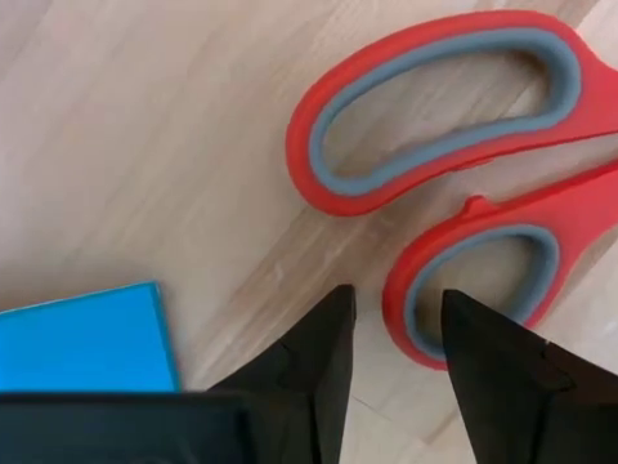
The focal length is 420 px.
[INFO] claw tip to the scissors distance: 7 centimeters.
